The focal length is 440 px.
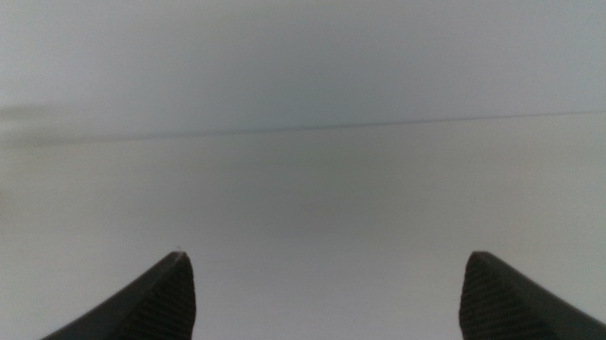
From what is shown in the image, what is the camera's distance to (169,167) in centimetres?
58.7

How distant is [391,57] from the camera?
0.53 m

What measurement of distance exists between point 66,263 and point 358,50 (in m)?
0.41

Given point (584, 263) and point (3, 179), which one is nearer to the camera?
point (584, 263)

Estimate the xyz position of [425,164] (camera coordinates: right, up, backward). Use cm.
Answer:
(14.5, 0.7, -52.2)

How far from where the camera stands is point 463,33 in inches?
19.60

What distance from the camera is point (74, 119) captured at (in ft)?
2.26

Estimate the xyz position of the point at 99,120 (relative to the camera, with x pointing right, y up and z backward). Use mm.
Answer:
(-314, 77, -684)

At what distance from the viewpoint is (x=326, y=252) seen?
0.45 m

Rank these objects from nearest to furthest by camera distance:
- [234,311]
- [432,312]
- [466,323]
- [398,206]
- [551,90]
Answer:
[466,323]
[432,312]
[234,311]
[398,206]
[551,90]

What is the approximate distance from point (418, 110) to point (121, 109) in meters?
0.43

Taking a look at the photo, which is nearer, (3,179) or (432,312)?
(432,312)

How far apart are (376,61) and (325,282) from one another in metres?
0.27

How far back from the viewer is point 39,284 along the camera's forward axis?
0.47 meters

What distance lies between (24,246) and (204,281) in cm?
23.5

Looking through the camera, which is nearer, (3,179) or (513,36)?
(513,36)

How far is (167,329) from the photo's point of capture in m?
0.10

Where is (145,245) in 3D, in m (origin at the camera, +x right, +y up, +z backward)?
(-0.174, -0.084, -0.492)

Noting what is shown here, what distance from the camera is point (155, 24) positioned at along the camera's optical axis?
55.0 cm

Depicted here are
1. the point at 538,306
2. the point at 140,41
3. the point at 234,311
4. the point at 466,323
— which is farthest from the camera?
the point at 140,41

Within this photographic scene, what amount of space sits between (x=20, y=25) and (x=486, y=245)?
0.63m

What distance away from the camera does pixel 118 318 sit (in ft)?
0.27
